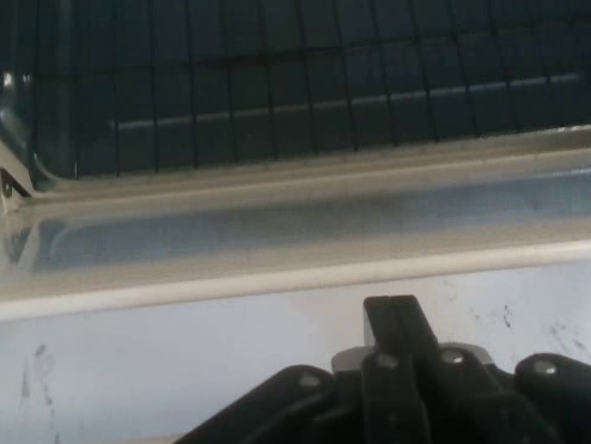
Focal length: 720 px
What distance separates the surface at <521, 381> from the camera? 0.138 m
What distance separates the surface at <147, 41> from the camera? 0.459 m
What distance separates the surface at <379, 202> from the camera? 0.420 m
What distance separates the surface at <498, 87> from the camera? 0.445 m
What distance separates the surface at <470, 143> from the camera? 0.428 m
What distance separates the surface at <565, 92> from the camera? 0.443 m
